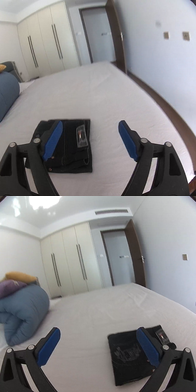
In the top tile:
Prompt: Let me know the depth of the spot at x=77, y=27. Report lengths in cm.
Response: Its depth is about 236.2 cm.

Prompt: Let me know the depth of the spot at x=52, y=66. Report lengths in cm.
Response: Its depth is about 259.6 cm.

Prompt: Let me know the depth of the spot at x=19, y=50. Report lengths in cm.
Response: Its depth is about 191.0 cm.

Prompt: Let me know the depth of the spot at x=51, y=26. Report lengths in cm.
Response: Its depth is about 186.6 cm.

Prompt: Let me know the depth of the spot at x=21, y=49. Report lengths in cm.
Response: Its depth is about 197.1 cm.

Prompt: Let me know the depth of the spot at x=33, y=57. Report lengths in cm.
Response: Its depth is about 225.6 cm.

